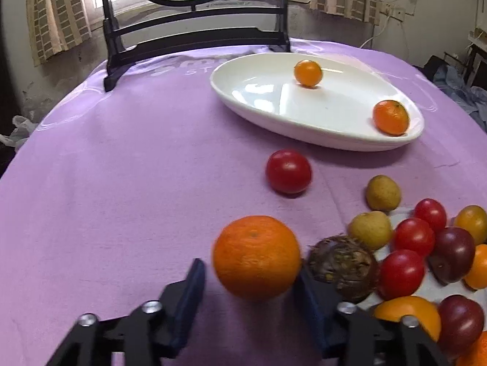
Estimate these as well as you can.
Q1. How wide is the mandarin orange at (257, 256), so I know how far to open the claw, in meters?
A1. Roughly 0.041 m.

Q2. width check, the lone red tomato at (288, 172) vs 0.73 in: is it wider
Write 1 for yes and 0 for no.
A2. 1

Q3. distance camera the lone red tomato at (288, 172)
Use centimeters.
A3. Roughly 14.2 cm.

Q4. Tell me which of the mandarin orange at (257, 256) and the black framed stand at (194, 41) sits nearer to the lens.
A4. The mandarin orange.

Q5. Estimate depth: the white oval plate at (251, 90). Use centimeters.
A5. Roughly 24.9 cm.

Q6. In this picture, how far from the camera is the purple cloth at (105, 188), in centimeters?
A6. Roughly 15.9 cm.

